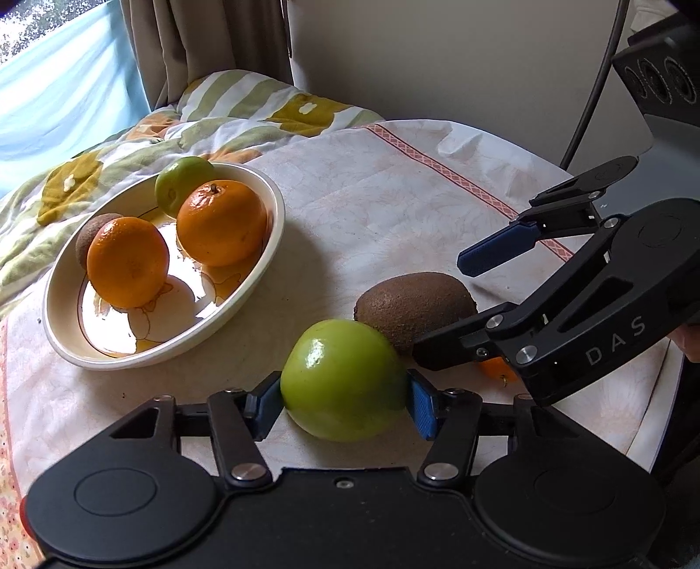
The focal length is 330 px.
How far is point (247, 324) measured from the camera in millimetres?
197

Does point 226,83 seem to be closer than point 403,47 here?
No

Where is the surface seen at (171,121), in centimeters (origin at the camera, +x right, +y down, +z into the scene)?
(-59.0, -62.2, 86.7)

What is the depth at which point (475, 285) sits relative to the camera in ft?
0.700

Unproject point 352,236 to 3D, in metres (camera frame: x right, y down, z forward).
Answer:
(0.006, -0.051, 0.242)

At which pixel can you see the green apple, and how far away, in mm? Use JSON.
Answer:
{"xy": [344, 378], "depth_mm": 121}

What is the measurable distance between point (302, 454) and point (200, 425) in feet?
0.242

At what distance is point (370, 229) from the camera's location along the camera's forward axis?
0.246 meters

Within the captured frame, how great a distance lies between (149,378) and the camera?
0.566ft

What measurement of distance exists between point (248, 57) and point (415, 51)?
2.414 feet

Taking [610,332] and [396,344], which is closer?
[610,332]

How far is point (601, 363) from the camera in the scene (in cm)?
7.3

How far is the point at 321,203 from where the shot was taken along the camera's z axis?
0.875ft

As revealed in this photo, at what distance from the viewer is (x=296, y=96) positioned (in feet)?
2.689

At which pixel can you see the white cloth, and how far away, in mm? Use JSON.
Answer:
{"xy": [386, 192], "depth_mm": 276}

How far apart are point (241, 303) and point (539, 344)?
15.1 centimetres

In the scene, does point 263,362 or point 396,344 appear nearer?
point 396,344

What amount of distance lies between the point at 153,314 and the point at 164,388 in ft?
0.179

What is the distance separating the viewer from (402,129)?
13.42 inches
